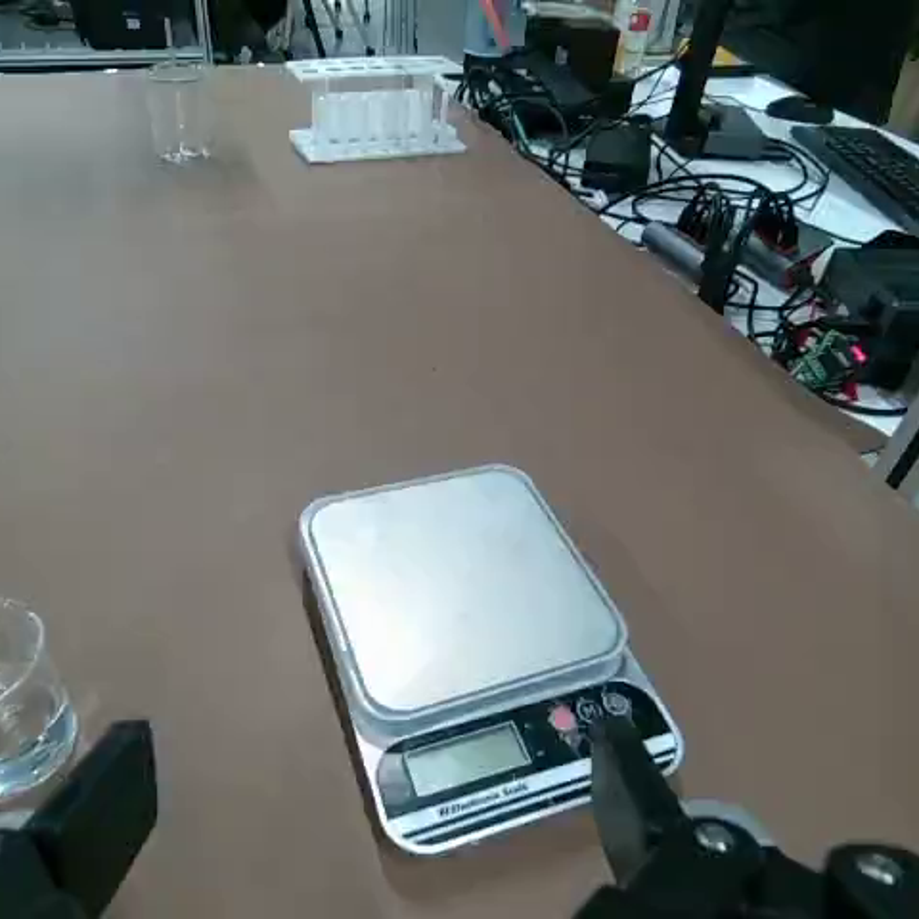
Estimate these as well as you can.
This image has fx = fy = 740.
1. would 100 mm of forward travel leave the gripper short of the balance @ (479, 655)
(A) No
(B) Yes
(B) Yes
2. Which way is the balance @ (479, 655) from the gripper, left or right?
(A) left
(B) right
(B) right
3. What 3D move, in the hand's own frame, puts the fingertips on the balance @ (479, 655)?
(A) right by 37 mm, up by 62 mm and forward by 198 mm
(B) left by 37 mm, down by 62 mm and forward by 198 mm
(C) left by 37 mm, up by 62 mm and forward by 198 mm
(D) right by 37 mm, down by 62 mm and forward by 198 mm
(D) right by 37 mm, down by 62 mm and forward by 198 mm
